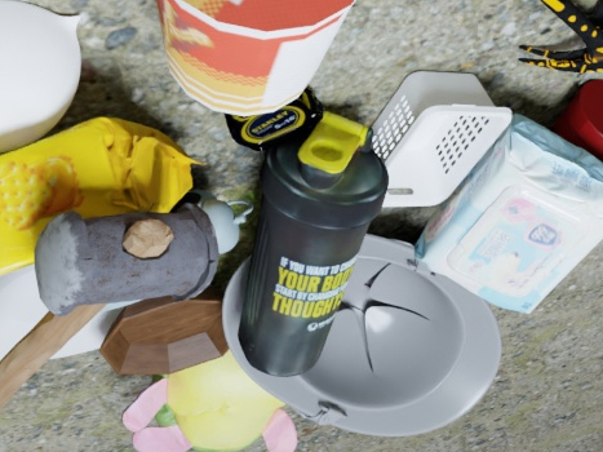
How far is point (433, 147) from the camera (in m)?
0.905
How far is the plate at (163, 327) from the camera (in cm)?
104.7
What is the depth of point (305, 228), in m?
0.870
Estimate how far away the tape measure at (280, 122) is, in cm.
84.3
